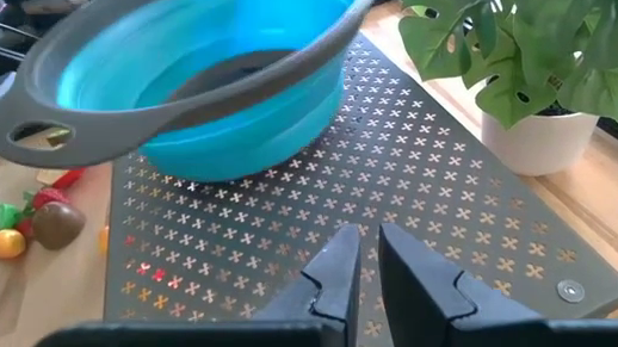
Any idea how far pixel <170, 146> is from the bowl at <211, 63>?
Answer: 0.122 meters.
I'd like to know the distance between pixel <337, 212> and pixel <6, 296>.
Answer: 0.390 meters.
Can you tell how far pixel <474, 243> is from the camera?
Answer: 0.171 meters.
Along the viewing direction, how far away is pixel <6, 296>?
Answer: 0.408 meters.
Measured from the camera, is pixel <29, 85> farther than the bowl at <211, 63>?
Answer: Nope.
